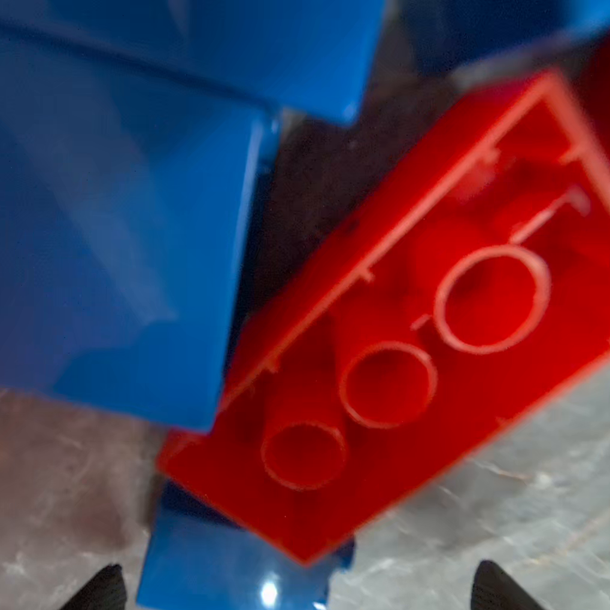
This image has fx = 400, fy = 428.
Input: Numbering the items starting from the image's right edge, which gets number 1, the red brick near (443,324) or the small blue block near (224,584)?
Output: The red brick.
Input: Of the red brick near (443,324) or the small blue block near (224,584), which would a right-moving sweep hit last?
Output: The red brick.
